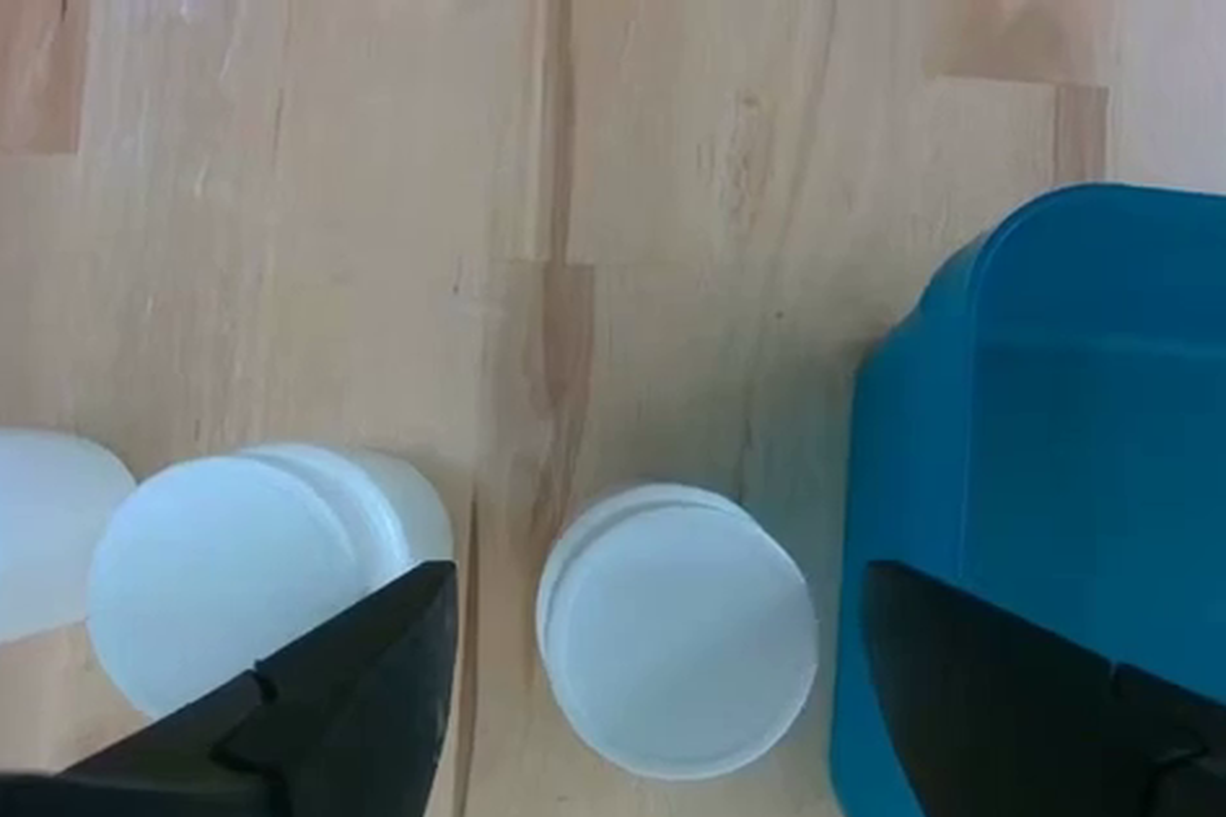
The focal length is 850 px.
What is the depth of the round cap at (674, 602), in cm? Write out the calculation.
Actual span ≈ 3.6 cm
Opposite edges: (660, 506), (700, 776)
Span in the image = √((700 − 660)² + (776 − 506)²) = 273 px
Distance = focal length × actual span ÷ span in the image = 850 × 3.6 ÷ 273 = 11.2 cm
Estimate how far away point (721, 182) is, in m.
0.183
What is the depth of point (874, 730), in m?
0.151
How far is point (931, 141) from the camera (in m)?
0.185
